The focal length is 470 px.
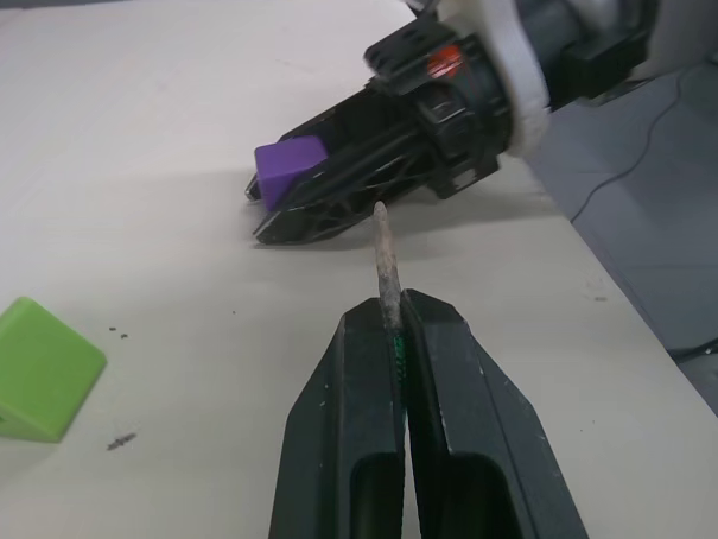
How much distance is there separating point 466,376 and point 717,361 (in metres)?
0.295

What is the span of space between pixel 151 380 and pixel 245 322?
34 mm

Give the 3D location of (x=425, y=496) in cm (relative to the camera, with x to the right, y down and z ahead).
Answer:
(1.0, 3.3, 6.8)

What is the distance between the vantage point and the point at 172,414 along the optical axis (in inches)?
5.25

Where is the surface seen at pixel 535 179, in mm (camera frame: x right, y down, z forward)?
(83, -42, 218)

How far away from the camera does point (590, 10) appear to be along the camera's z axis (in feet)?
0.516

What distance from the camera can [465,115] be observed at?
0.504 feet

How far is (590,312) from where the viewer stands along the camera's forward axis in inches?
6.21

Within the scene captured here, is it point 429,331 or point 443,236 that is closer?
point 429,331

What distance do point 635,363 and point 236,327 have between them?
0.127 m

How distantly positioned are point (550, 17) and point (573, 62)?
0.017 meters

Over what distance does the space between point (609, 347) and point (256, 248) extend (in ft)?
0.427

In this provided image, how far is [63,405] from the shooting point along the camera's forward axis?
129 millimetres

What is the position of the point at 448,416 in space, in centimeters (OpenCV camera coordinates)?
(1.2, 2.0, 6.3)

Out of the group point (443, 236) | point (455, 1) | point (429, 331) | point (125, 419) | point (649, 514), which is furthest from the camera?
point (443, 236)

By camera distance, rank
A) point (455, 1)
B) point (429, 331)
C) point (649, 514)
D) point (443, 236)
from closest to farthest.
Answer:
point (429, 331) < point (649, 514) < point (455, 1) < point (443, 236)

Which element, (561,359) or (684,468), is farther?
(561,359)

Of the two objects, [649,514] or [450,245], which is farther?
[450,245]

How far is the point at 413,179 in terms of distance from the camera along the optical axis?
6.91 inches

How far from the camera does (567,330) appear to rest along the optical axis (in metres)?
0.152

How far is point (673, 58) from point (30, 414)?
237 millimetres

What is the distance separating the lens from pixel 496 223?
19.4 centimetres

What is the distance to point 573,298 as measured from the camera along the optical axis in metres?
0.163
